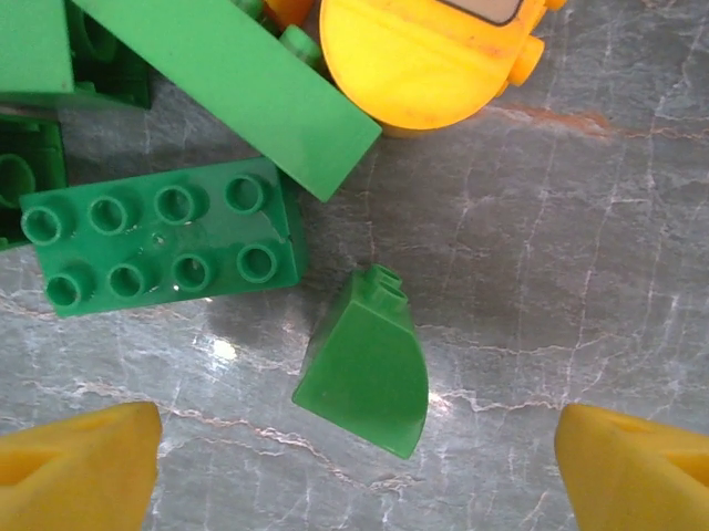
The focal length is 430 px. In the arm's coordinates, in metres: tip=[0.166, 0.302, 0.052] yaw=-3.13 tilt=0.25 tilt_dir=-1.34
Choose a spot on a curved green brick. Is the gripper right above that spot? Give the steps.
Curved green brick: at (368, 366)
Going straight down, the gripper lands at: (361, 411)
Offset right in the picture ~ 0.001 m
Offset up in the picture ~ 0.011 m
Picture right, in the arm's axes = (cos(yaw), sin(yaw)) = (cos(-3.13), sin(-3.13)) = (-1.000, -0.012)
Picture up, in the arm's axes = (-sin(yaw), cos(yaw)) = (0.012, -1.000)
Move = offset right * picture right + offset up * picture up = 0.001 * (-1.000, -0.012) + 0.011 * (0.012, -1.000) = (-0.001, -0.011) m
New position = tip + move = (0.166, 0.302) + (-0.001, -0.011) = (0.165, 0.291) m
Length of the move = sqrt((-0.001)**2 + (-0.011)**2) = 0.011 m
Lined up (within 0.02 m)? 0.011 < 0.02, so yes
